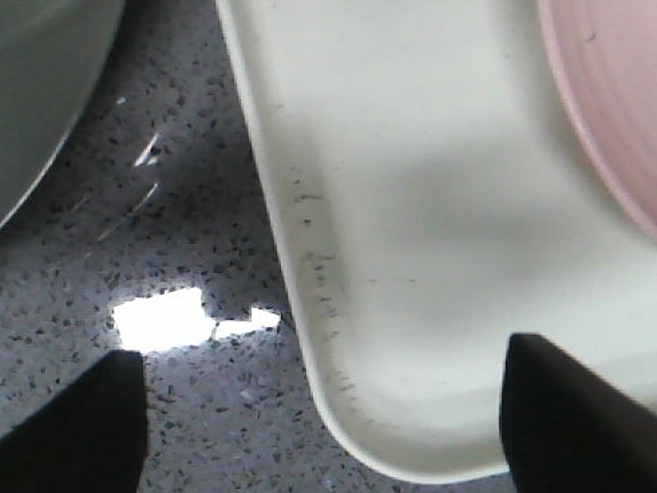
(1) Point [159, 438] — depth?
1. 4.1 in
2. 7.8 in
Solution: 2. 7.8 in
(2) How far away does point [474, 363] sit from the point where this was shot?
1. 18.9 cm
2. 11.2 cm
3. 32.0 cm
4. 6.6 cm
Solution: 1. 18.9 cm
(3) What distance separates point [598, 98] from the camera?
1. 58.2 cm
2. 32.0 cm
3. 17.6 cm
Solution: 3. 17.6 cm
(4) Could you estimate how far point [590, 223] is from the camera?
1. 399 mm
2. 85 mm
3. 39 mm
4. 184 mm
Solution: 4. 184 mm
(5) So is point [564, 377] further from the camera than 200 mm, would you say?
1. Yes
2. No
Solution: 2. No
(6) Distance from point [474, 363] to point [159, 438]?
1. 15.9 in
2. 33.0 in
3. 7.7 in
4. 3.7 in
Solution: 4. 3.7 in
